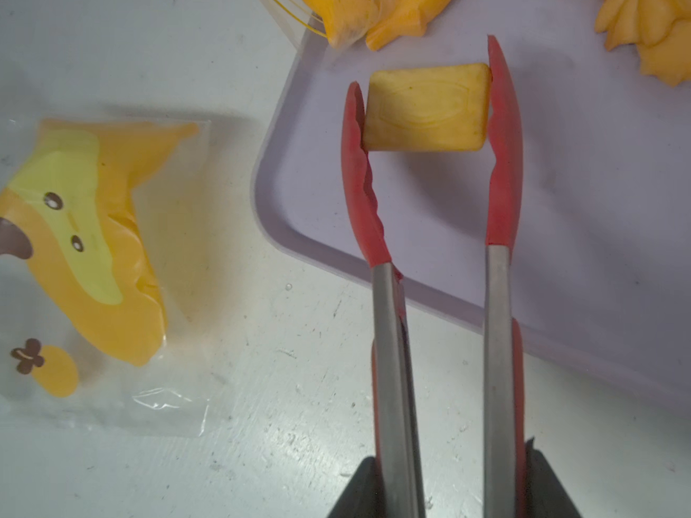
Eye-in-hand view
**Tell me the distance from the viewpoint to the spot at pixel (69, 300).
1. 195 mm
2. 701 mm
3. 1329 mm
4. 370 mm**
1.

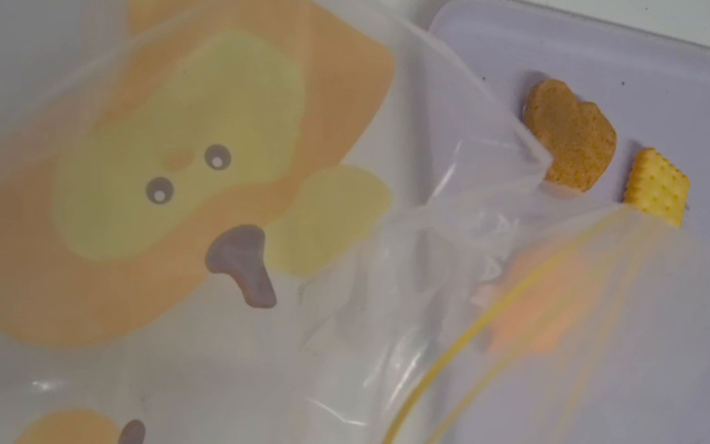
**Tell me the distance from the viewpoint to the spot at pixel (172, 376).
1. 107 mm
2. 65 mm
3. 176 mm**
3.

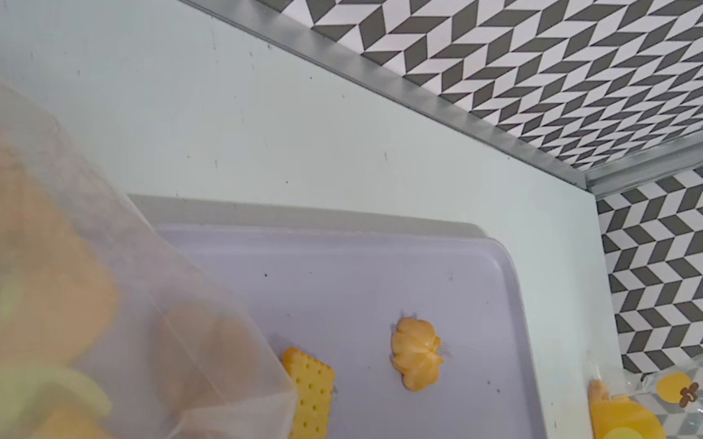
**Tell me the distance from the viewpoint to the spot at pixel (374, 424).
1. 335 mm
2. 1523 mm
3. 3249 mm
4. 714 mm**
1.

